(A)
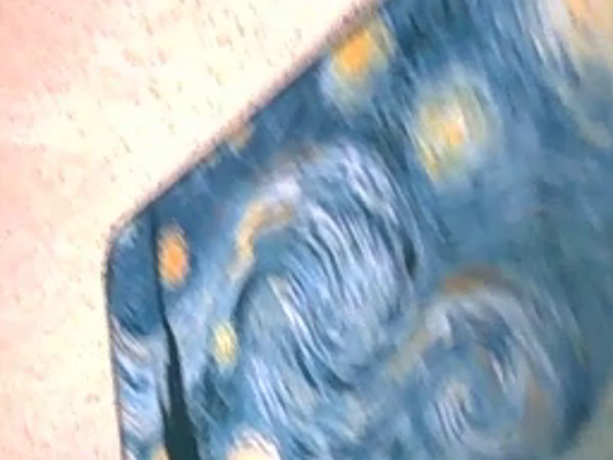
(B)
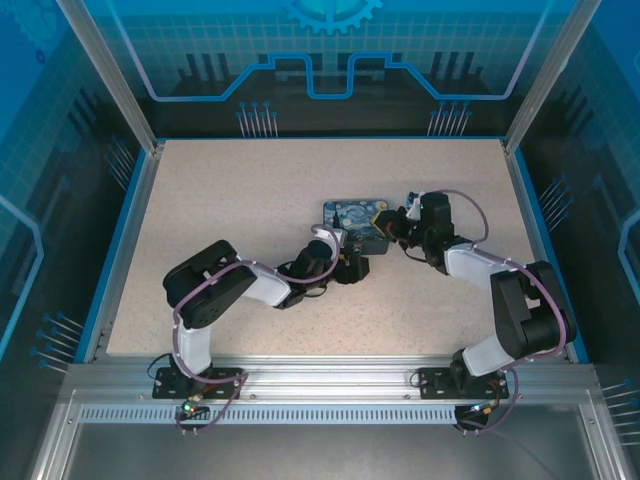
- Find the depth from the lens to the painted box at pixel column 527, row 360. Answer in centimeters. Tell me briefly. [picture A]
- Looks like 11.6 cm.
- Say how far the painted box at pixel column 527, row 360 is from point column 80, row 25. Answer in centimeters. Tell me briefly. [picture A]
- About 38.6 cm, straight-line.
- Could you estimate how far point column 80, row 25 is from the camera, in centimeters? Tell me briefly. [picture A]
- The depth is 45.9 cm.
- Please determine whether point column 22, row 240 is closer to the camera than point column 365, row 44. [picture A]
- no
